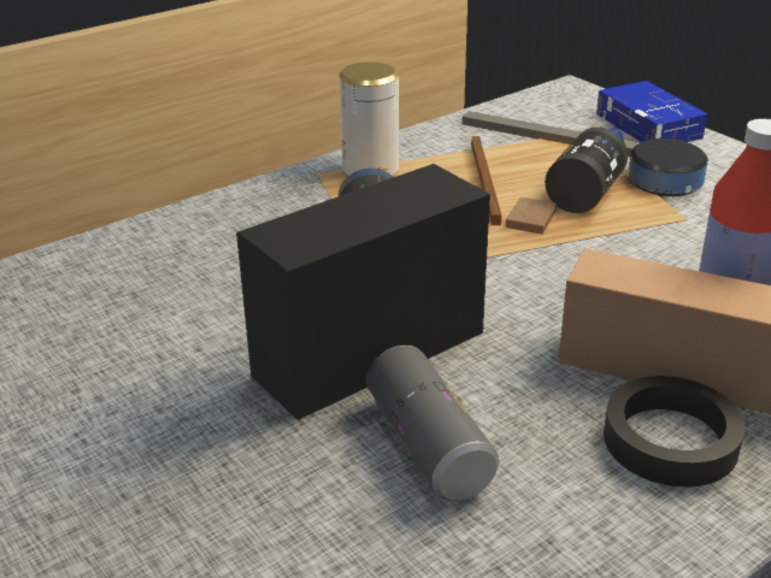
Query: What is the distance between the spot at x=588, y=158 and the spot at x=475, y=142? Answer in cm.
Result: 19.0
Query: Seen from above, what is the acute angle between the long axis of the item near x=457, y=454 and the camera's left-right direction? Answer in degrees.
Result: 68
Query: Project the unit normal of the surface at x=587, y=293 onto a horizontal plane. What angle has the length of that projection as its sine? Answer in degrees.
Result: 90
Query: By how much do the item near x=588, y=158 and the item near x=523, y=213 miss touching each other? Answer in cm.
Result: 0.5
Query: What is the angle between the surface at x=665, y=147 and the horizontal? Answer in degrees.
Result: 0
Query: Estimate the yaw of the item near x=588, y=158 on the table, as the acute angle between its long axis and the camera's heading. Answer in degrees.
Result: 29
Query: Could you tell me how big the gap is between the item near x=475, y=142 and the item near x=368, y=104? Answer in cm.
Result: 9.1
